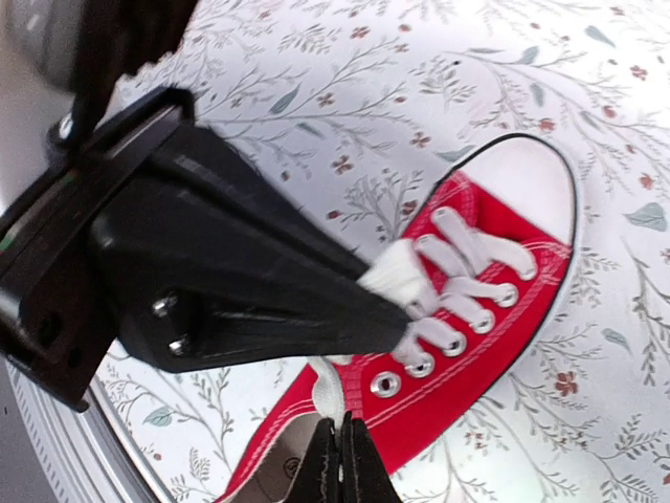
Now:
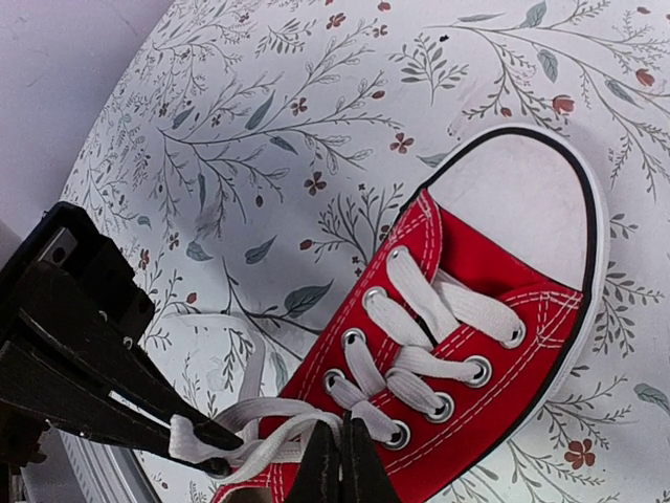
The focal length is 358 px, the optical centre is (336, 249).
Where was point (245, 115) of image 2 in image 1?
[269, 101]
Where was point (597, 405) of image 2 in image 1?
[576, 343]
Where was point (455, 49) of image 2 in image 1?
[466, 73]
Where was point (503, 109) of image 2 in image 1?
[500, 123]
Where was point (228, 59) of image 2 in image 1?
[248, 49]
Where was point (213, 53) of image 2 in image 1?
[230, 42]
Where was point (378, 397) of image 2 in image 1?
[438, 314]
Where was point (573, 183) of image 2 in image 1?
[564, 174]
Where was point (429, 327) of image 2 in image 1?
[470, 263]
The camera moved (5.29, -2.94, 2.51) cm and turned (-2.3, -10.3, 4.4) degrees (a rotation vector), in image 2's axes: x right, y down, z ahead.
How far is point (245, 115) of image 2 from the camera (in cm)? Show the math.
Match in image 1: (269, 101)
Lens distortion: too large to triangulate
Depth ≈ 25.1 cm
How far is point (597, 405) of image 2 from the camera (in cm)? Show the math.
Match in image 1: (576, 343)
Lens distortion: too large to triangulate
Depth ≈ 10.9 cm
